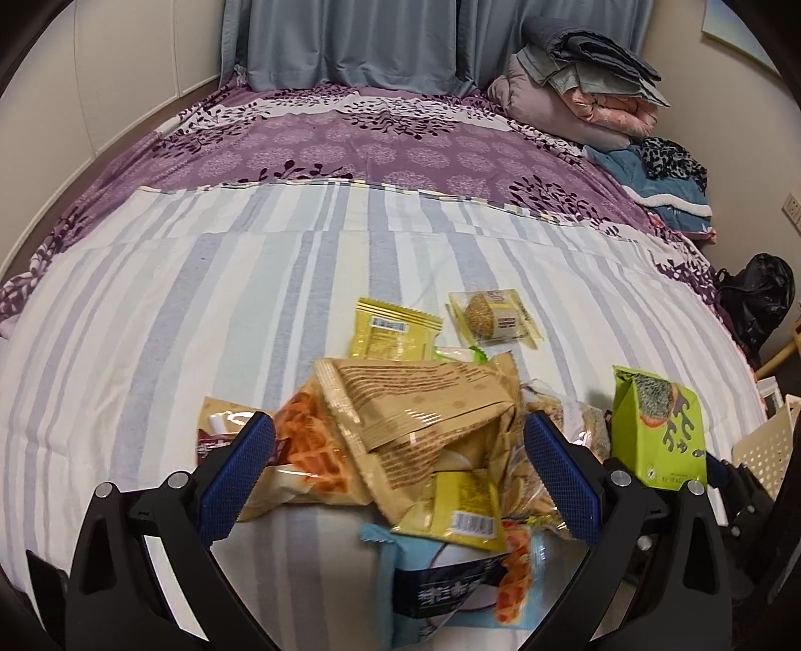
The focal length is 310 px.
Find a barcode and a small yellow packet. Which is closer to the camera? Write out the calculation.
Barcode: at (463, 523), depth ~ 11.9 cm
Small yellow packet: at (388, 331), depth ~ 17.9 cm
Compare the depths: 11.9 < 17.9
Closer to the camera: barcode
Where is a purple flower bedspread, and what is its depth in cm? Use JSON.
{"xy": [449, 145], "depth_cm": 65.0}
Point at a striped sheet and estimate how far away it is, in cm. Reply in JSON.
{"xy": [221, 292], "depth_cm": 23.6}
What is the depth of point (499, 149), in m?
0.702
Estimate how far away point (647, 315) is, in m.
0.295
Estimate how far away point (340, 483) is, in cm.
12.8
